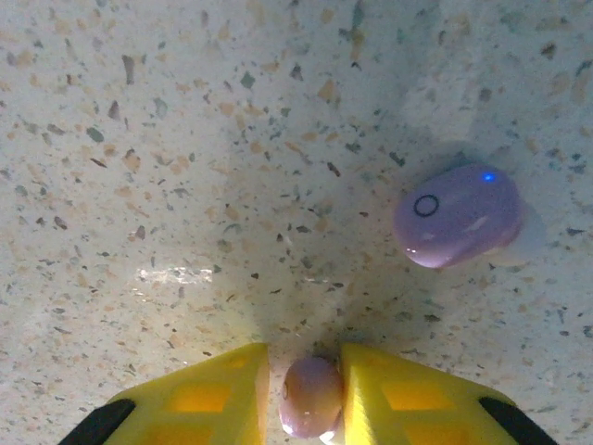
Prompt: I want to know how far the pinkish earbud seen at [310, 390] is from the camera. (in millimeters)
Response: 86 mm, roughly.

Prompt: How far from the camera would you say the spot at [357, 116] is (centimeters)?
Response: It's about 6.5 cm away.

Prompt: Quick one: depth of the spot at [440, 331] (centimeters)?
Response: I'd estimate 8.6 cm.

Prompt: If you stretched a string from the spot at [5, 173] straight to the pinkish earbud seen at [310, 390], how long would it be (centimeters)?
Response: Around 8.4 cm.

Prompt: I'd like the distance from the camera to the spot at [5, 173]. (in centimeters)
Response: Roughly 7.7 cm.

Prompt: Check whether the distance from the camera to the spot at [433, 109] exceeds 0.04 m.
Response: yes

